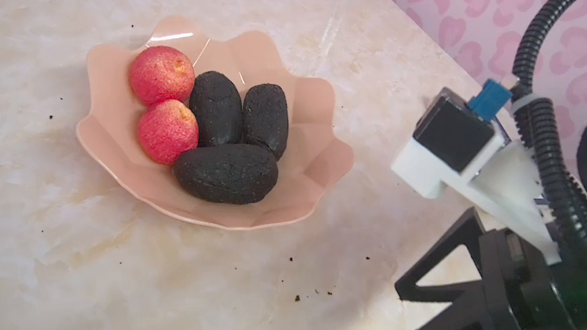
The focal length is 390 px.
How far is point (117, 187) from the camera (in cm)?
35.5
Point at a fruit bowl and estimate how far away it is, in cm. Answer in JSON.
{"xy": [243, 58], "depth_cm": 44.1}
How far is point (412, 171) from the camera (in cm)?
20.0
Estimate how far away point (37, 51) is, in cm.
41.1
